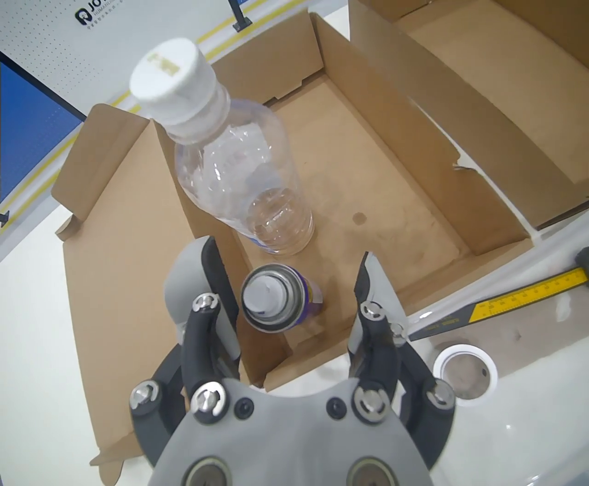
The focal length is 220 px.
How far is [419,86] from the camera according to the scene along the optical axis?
0.718ft

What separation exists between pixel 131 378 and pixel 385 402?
0.276 m

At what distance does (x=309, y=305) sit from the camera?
0.152m

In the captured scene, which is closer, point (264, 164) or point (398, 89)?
point (264, 164)

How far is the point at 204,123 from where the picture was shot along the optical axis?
0.280 ft

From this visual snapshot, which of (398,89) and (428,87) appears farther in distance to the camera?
(428,87)

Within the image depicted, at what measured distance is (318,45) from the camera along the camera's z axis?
25.4cm

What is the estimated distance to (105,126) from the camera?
0.245 m

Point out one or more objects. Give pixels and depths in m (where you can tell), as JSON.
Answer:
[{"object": "small spray can", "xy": [276, 300], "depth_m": 0.123}, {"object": "caliper", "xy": [519, 294], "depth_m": 0.173}, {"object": "white ring", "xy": [464, 351]}, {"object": "cardboard box", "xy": [368, 183], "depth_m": 0.235}, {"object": "clear bottle", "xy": [239, 174]}]

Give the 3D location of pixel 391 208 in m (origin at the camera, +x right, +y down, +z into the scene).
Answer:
(0.105, -0.044, 0.223)

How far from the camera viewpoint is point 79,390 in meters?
0.274

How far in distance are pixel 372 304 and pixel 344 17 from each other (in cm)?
42.9

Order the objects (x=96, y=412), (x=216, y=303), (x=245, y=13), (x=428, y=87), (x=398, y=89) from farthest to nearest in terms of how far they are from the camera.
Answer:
(x=245, y=13)
(x=96, y=412)
(x=428, y=87)
(x=398, y=89)
(x=216, y=303)

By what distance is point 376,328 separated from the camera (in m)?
0.085

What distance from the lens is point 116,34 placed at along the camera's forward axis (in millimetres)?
1364

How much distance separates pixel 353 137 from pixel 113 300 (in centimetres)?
34.5

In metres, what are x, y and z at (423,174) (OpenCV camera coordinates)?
(0.128, -0.074, 0.206)

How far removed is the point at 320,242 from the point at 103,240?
0.287m
